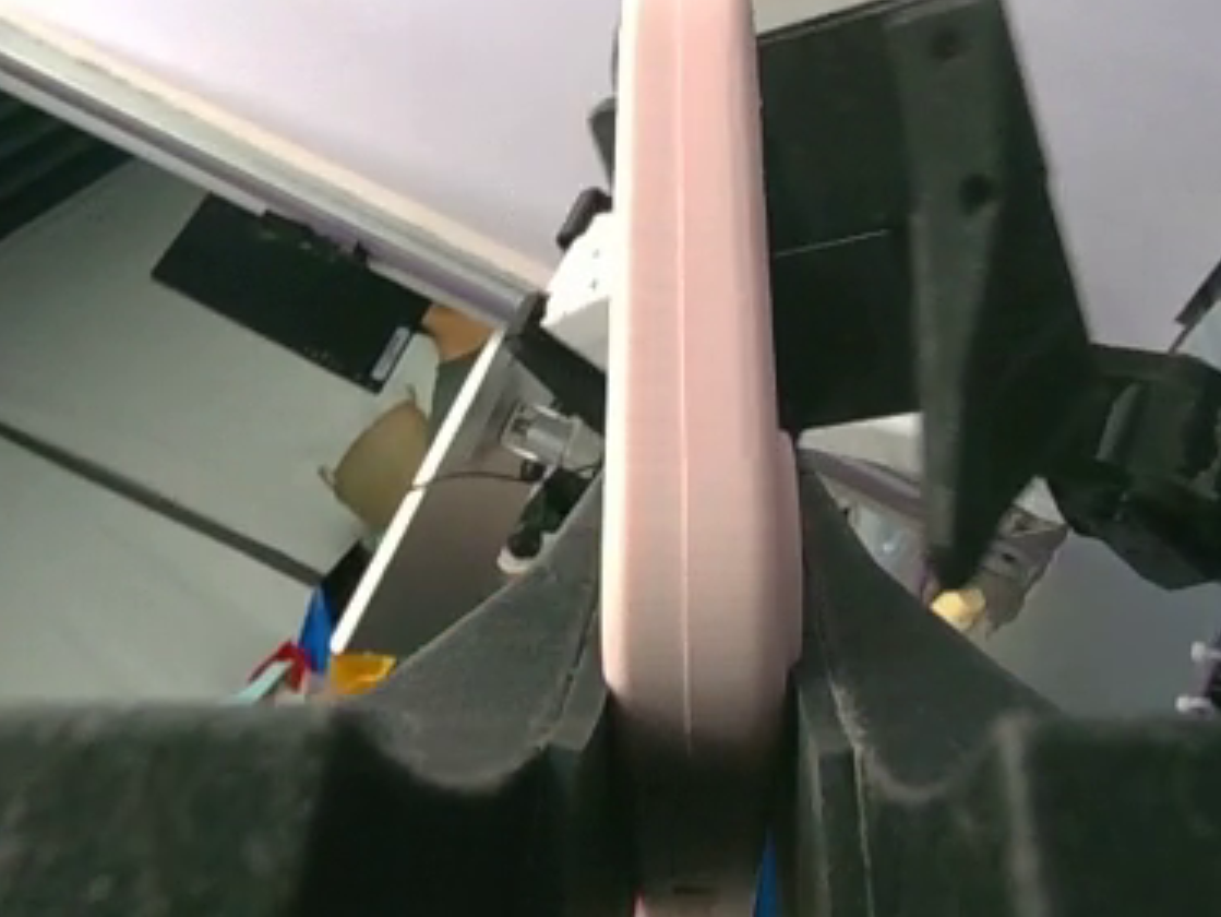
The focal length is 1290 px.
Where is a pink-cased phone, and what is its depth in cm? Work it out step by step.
Position in the image: (698, 548)
Endpoints: (603, 487), (793, 487)
Apparent size = 793 - 603 = 190 px
Real size ~ 1.3 cm
Depth = focal length * real size / apparent size = 1290 * 1.3 / 190 = 8.8 cm
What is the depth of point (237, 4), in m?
0.870
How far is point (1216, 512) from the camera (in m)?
0.519
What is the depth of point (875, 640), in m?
0.092
